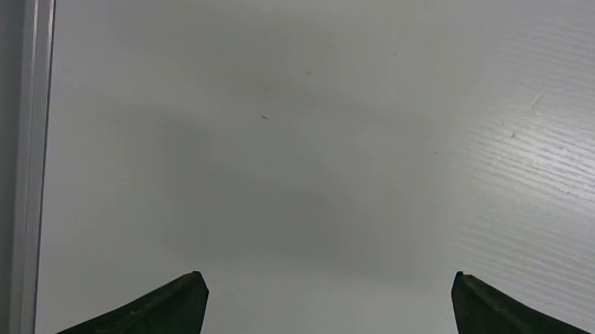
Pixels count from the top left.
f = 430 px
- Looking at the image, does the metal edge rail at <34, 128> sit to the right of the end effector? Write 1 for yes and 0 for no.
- 0
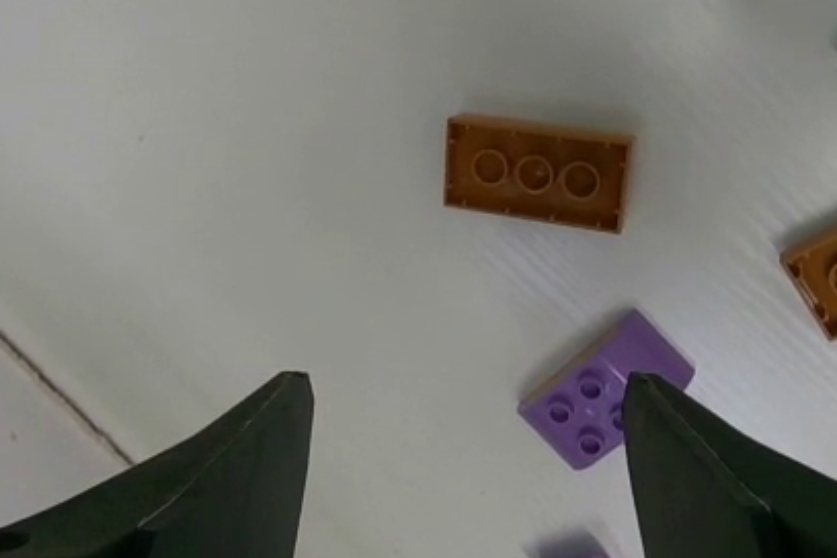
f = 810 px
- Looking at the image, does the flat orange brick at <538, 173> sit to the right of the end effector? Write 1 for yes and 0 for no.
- 1
